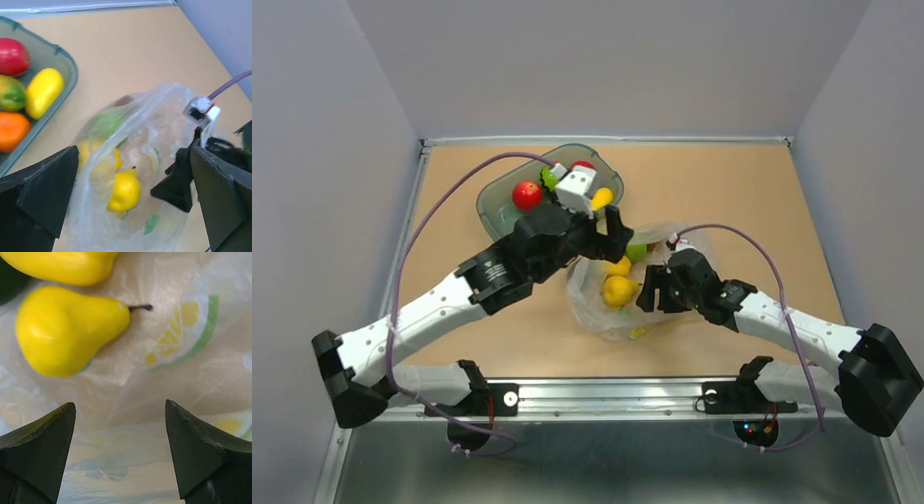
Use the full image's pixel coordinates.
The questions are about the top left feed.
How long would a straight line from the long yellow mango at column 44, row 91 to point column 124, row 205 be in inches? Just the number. 11
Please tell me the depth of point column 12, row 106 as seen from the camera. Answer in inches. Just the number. 15
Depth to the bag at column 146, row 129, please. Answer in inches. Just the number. 21
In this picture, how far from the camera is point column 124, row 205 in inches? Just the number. 16
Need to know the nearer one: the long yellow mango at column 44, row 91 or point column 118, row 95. long yellow mango at column 44, row 91
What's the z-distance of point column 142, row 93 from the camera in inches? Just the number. 23
